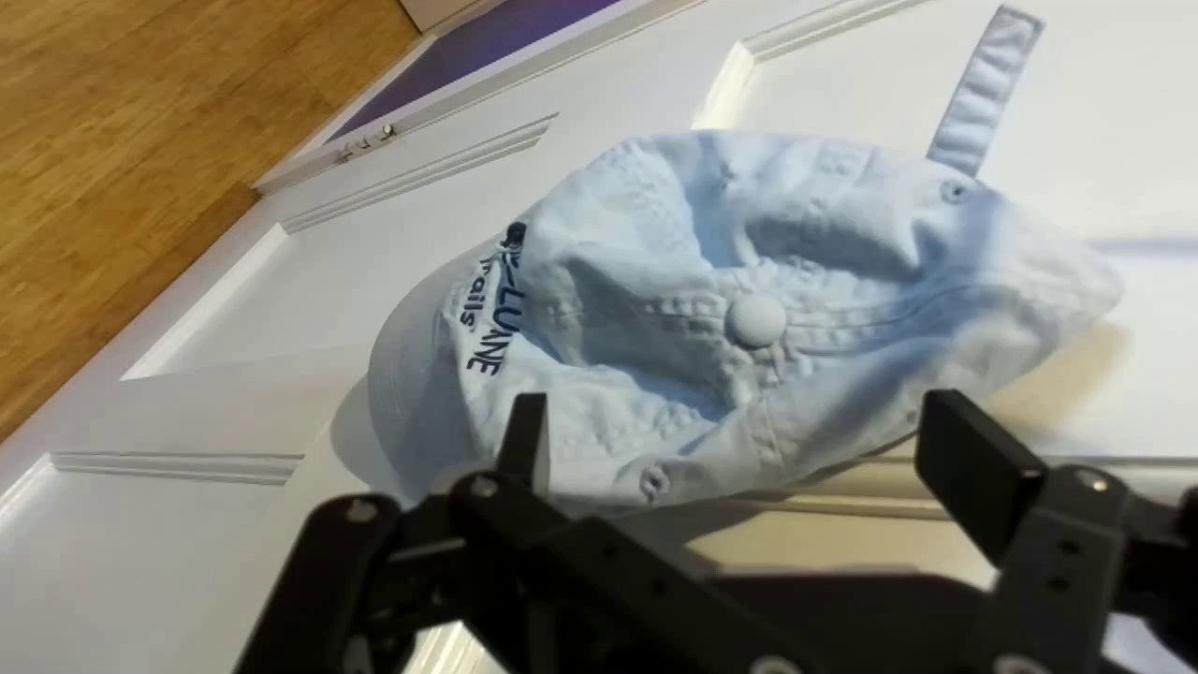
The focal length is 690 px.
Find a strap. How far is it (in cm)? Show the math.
Location: (967, 127)
Opposite edges: (961, 78), (1007, 99)
Size in the image = √((1007 - 961)² + (99 - 78)²) = 51 px
Actual size ≈ 1.5 cm
Depth = focal length · actual size / size in the image = 690 · 1.5 / 51 = 20.3 cm
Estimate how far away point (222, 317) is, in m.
0.794
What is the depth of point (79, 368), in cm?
93.1
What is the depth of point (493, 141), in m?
0.684
